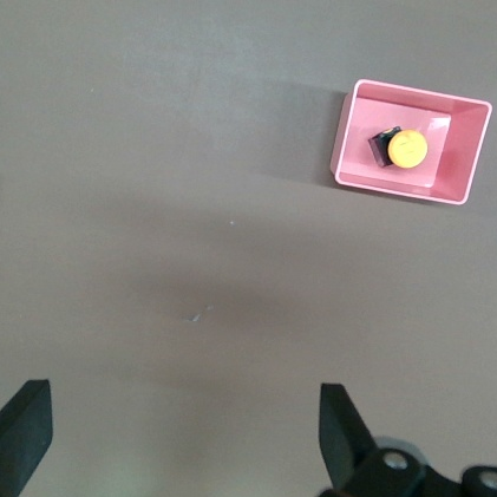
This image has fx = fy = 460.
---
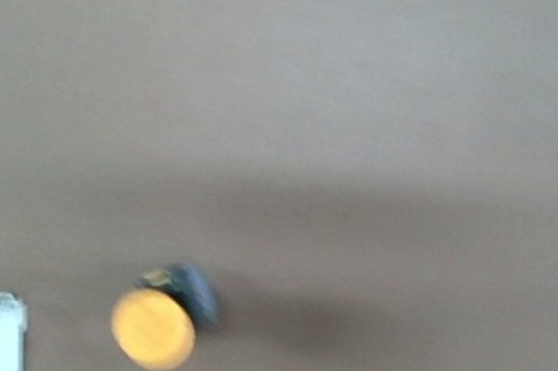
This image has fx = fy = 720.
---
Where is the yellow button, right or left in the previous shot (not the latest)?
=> Right.
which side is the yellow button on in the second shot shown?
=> Left.
